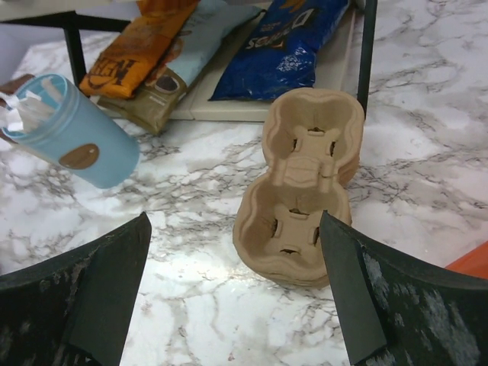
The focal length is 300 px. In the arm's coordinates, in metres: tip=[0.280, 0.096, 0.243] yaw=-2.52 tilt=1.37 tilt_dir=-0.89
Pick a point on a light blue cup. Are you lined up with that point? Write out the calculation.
Light blue cup: at (80, 139)
Where the gripper would land, going straight down: (286, 276)
Offset right in the picture ≈ -0.261 m
Offset up in the picture ≈ 0.192 m
Picture right, in the arm's axes = (cos(yaw), sin(yaw)) = (cos(-2.52), sin(-2.52)) = (-0.813, -0.582)
Picture up, in the arm's axes = (-sin(yaw), cos(yaw)) = (0.582, -0.813)
Move = offset right * picture right + offset up * picture up = -0.261 * (-0.813, -0.582) + 0.192 * (0.582, -0.813) = (0.324, -0.004) m
Goal = tip + move = (0.280, 0.096) + (0.324, -0.004) = (0.604, 0.092) m
Distance to move = sqrt(0.324^2 + (-0.004)^2) = 0.324 m
Lined up (within 0.02 m)? 0.324 >= 0.02, so no
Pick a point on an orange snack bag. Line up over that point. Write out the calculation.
Orange snack bag: at (123, 66)
Where the gripper would land, going straight down: (286, 276)
Offset right in the picture ≈ -0.244 m
Offset up in the picture ≈ 0.350 m
Picture right, in the arm's axes = (cos(yaw), sin(yaw)) = (cos(-2.52), sin(-2.52)) = (-0.813, -0.582)
Picture up, in the arm's axes = (-sin(yaw), cos(yaw)) = (0.582, -0.813)
Move = offset right * picture right + offset up * picture up = -0.244 * (-0.813, -0.582) + 0.350 * (0.582, -0.813) = (0.402, -0.143) m
Goal = tip + move = (0.280, 0.096) + (0.402, -0.143) = (0.682, -0.047) m
Distance to move = sqrt(0.402^2 + (-0.143)^2) = 0.427 m
Lined up already (within 0.02 m)? 0.427 >= 0.02, so no
